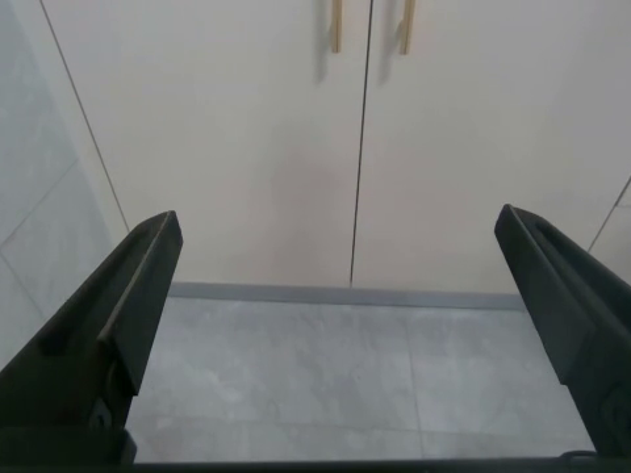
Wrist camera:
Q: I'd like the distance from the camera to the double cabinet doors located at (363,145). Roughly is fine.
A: 0.65m
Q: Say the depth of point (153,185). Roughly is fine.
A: 0.71m
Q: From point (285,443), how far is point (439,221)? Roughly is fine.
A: 0.49m
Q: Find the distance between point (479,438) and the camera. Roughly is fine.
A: 0.78m
